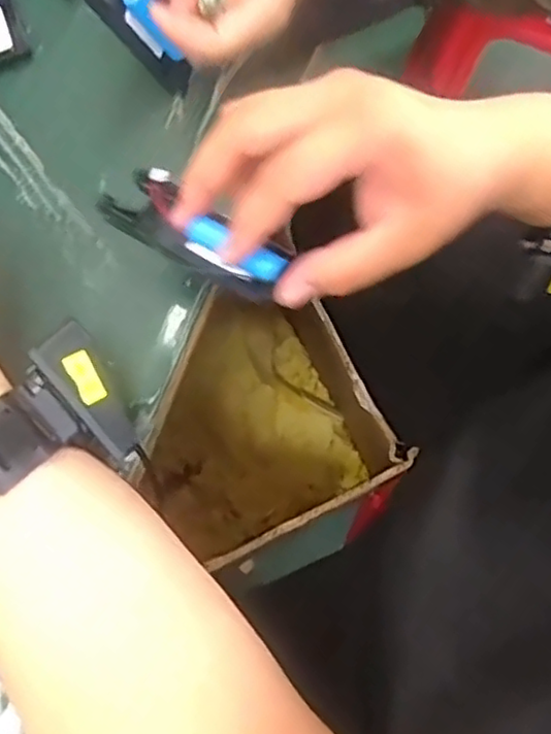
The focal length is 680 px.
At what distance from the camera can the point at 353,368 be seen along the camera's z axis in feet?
1.863

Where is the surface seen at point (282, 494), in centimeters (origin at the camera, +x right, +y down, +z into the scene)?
(1.0, 18.9, 102.8)

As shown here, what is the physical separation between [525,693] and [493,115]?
25.7 centimetres

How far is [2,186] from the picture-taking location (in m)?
0.404

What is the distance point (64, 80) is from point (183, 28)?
5.21 inches

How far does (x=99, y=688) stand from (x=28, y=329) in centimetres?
19.1

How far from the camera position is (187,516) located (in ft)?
3.348

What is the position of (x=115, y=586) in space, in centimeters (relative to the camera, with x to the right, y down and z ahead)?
(-7.1, 9.6, 30.3)

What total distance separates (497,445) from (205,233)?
216 millimetres

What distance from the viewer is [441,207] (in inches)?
11.98

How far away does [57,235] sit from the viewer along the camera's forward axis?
15.63 inches

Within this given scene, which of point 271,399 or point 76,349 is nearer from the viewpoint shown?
point 76,349

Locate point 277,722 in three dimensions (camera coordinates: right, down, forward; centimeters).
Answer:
(0.1, 16.0, 31.6)

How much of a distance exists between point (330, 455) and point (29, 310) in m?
0.709

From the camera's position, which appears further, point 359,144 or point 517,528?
point 517,528

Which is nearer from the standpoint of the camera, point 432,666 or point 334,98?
point 334,98

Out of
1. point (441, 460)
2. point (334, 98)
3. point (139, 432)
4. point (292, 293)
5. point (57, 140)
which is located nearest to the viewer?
point (334, 98)

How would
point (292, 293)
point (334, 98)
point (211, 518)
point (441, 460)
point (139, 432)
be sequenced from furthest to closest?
point (211, 518) > point (441, 460) > point (139, 432) > point (292, 293) > point (334, 98)

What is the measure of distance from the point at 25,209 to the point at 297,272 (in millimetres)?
190

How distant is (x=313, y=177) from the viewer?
11.55 inches

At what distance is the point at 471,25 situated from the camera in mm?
816

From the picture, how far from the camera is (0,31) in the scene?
422mm

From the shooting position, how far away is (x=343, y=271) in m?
0.312
